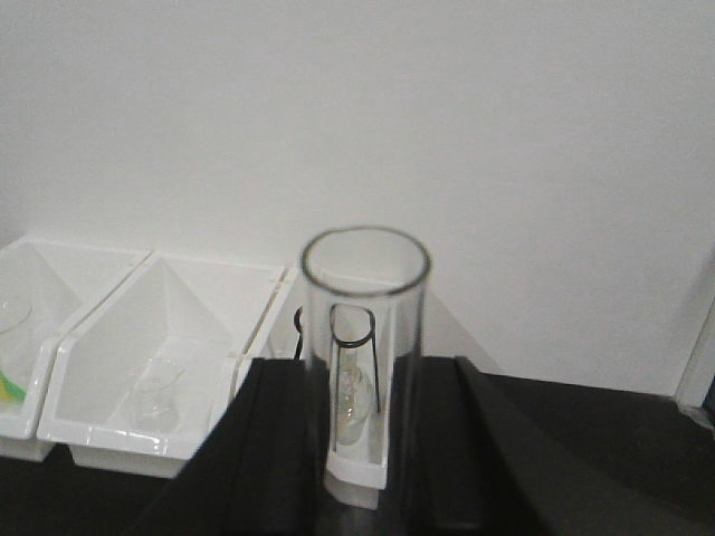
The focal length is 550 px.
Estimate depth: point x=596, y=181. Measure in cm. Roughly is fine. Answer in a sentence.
The distance from the camera to point x=596, y=181 is 56 cm.
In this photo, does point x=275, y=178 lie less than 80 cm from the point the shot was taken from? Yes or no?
Yes.
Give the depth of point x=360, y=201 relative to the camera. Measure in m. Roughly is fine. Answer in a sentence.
The distance between the lens and point x=360, y=201 is 0.60 m.
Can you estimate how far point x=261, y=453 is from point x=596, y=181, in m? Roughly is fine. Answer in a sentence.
The real-world distance between point x=596, y=181 and point x=261, y=453 is approximately 0.55 m.
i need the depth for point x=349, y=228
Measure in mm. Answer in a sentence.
The camera sees point x=349, y=228 at a depth of 612 mm.
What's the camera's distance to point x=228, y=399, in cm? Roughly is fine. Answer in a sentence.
Along the camera's viewing axis, point x=228, y=399 is 47 cm out.
